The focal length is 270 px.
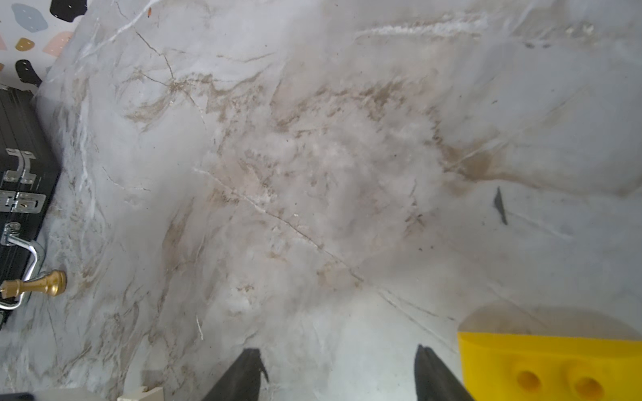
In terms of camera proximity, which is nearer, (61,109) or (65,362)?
(65,362)

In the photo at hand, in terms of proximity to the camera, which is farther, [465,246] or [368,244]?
[368,244]

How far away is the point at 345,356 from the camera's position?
0.484ft

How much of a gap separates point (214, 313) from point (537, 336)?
0.20 metres

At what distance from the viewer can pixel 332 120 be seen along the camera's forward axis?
0.540ft

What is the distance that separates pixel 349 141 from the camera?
15.7 centimetres

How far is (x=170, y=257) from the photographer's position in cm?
23.9

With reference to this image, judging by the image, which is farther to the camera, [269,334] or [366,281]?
[269,334]

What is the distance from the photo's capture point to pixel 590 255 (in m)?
0.10

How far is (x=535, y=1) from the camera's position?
0.375 feet

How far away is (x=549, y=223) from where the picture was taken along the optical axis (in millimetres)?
105

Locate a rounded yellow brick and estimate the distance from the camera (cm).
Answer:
[560, 386], 8.3 cm

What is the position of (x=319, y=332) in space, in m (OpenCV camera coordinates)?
(0.000, 0.072, 0.157)

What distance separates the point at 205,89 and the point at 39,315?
384 mm

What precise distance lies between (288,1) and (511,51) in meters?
0.15

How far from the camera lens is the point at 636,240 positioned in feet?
0.30

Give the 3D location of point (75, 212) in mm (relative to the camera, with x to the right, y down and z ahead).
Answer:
(-290, 14, 343)

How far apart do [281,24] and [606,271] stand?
0.22 m
